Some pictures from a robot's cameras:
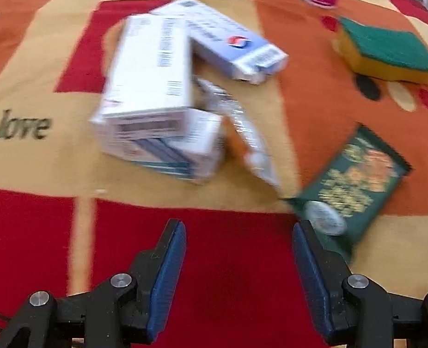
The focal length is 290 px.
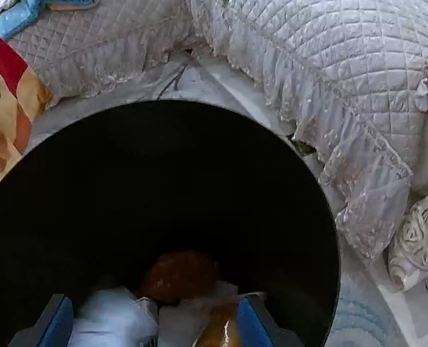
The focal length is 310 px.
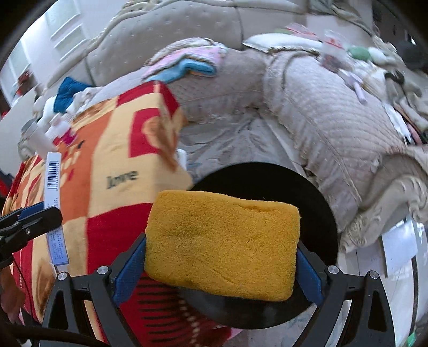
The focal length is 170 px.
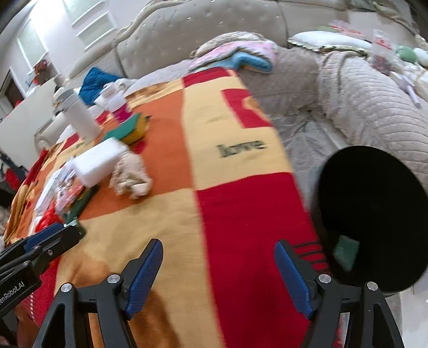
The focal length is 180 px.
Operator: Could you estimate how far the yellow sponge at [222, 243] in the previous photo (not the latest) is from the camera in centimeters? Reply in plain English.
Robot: Looks like 9.2 cm.
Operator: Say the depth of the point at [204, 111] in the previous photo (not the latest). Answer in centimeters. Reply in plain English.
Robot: Its depth is about 97.5 cm.
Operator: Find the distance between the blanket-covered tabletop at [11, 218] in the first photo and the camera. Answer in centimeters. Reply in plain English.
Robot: It's roughly 14.5 cm from the lens.
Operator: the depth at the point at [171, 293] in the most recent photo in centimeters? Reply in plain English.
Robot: Close to 12.5 cm.
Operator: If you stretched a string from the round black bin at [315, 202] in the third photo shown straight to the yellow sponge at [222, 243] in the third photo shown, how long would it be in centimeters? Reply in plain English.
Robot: I'd say 15.5 cm.
